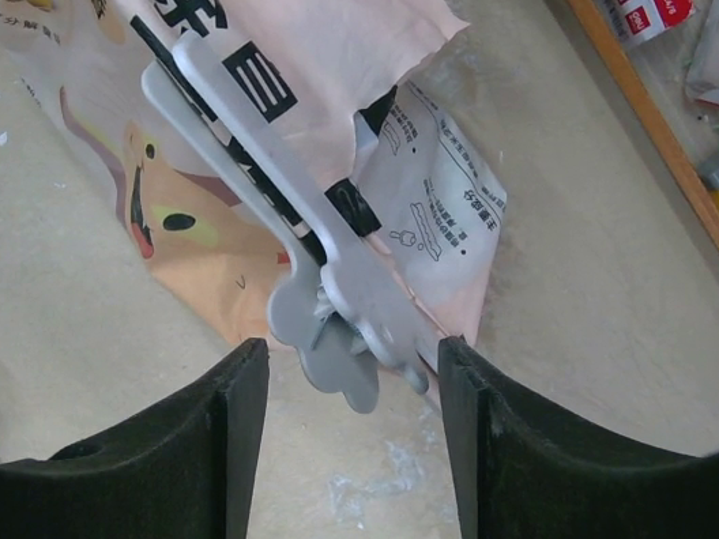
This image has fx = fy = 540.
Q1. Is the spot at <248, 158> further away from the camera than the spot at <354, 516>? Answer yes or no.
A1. no

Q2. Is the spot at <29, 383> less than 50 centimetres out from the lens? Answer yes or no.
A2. yes

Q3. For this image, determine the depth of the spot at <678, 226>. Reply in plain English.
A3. It's about 29.6 centimetres away.

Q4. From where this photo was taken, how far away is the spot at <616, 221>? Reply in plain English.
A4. Maybe 29.4 centimetres.

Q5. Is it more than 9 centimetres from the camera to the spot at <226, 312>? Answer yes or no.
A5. yes

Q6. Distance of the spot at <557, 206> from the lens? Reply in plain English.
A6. That's 29.2 centimetres.

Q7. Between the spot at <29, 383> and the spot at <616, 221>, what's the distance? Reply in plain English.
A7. About 33.6 centimetres, straight-line.

